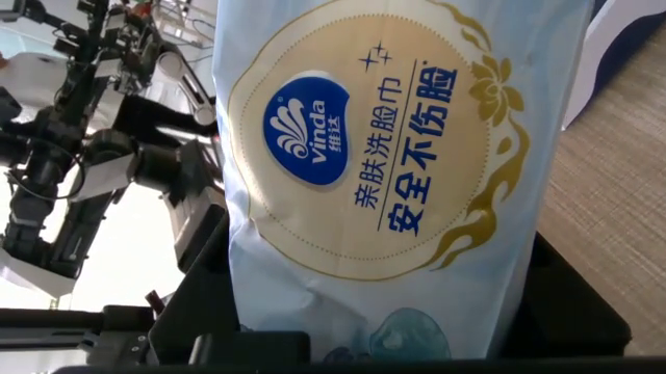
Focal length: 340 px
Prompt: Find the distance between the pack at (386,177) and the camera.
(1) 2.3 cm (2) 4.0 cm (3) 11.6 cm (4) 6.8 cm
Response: (4) 6.8 cm

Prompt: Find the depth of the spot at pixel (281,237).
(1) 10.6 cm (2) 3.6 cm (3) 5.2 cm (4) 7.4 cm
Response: (4) 7.4 cm

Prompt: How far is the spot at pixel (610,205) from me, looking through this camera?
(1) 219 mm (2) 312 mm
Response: (1) 219 mm

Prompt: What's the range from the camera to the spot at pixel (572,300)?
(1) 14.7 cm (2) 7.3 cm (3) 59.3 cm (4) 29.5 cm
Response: (2) 7.3 cm

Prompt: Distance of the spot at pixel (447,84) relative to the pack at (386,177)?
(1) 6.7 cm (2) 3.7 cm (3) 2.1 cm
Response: (3) 2.1 cm

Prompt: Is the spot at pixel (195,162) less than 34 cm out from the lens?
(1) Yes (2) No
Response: (2) No

